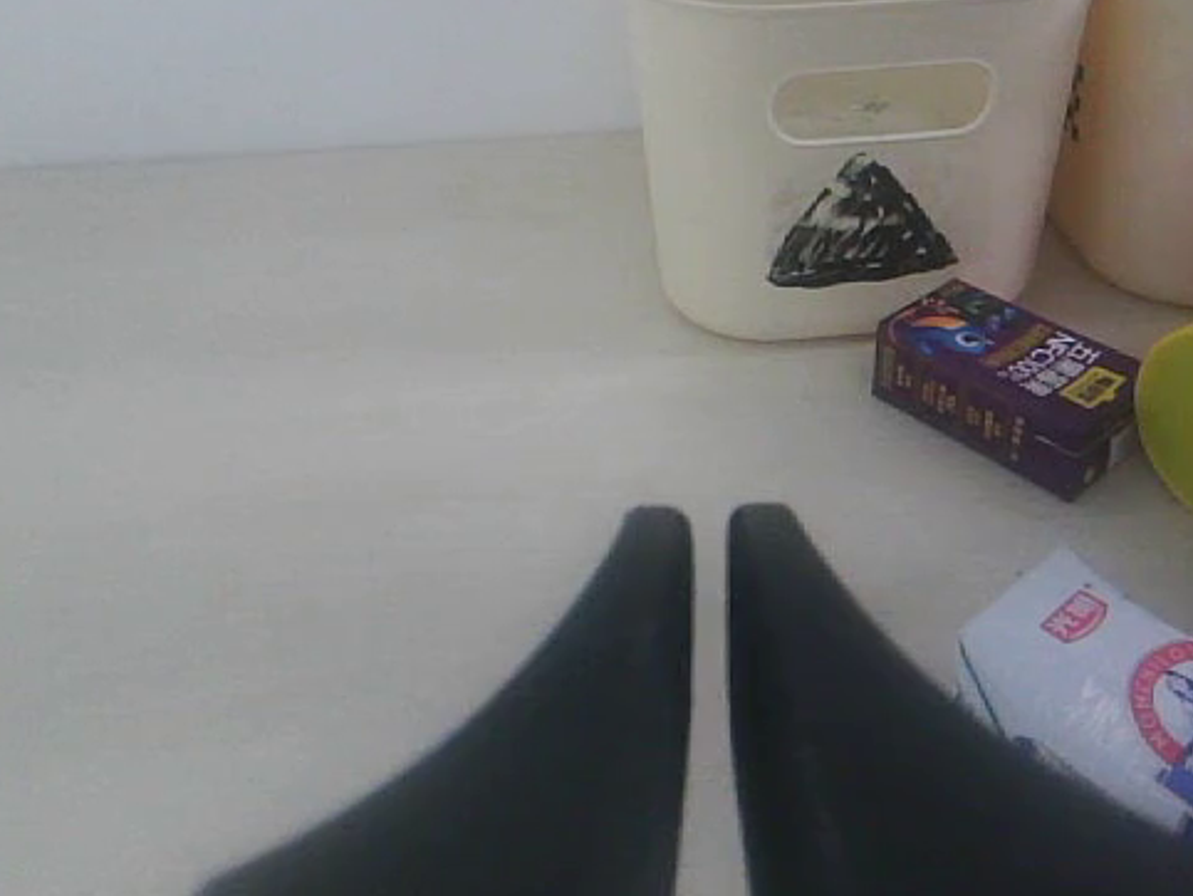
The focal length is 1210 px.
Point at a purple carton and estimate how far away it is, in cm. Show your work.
Location: (1023, 389)
Edges: (884, 321), (1130, 444)
Size in the image = sqrt((1130 - 884)**2 + (444 - 321)**2) = 275 px
Physical size ~ 9.3 cm
Depth = focal length * physical size / size in the image = 1210 * 9.3 / 275 = 40.9 cm
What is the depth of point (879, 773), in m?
0.069
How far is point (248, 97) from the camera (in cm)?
64.8
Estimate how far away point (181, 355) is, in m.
0.491
